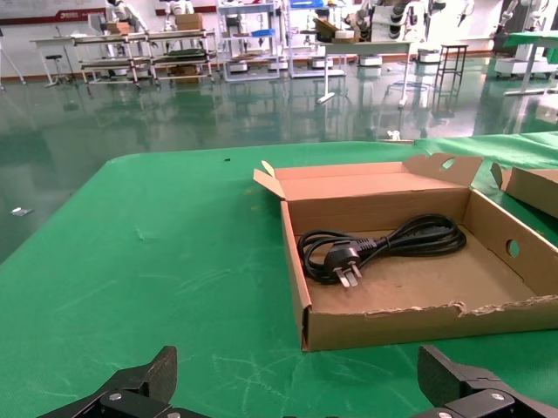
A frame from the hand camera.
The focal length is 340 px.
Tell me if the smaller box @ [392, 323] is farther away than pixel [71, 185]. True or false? false
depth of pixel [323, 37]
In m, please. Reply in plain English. Pixel [323, 37] lies at roughly 2.89 meters from the camera.
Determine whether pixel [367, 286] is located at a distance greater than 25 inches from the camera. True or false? false
